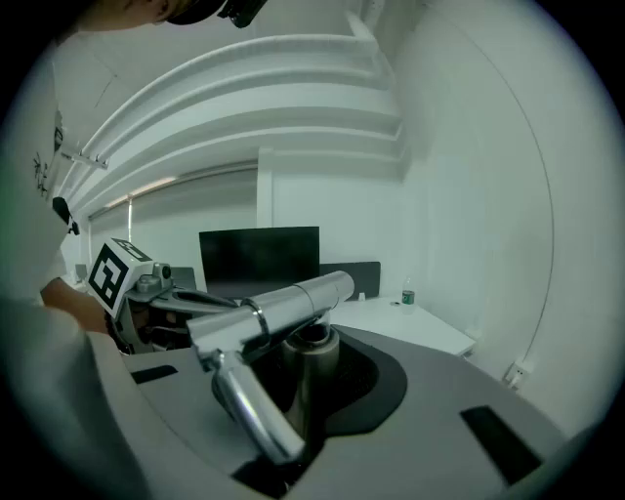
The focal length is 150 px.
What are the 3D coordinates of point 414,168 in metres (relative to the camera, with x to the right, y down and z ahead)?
(0.666, -0.530, 0.796)

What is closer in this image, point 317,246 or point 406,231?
point 317,246

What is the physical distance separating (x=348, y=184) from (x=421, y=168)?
20.56 inches

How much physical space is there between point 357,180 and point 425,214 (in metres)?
0.49

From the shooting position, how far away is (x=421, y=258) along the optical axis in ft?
2.75

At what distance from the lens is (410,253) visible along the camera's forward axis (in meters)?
0.91

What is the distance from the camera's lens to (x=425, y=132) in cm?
70.1

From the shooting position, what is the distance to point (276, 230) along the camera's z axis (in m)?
0.67

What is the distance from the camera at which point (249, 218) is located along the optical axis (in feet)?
3.44

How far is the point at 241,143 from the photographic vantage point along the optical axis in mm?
836

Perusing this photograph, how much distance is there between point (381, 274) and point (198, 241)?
1.42m

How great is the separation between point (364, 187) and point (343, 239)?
38.6cm

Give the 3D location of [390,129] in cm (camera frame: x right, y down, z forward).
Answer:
(60.3, -94.2, 90.3)

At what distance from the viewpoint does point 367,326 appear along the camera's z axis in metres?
0.60

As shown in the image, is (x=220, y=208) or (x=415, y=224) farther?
(x=220, y=208)

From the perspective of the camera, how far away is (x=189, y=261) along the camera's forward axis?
103.0 centimetres

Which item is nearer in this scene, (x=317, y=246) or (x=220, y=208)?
(x=317, y=246)

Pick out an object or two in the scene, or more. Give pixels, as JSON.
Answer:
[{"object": "silver metal lamp", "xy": [279, 314]}]
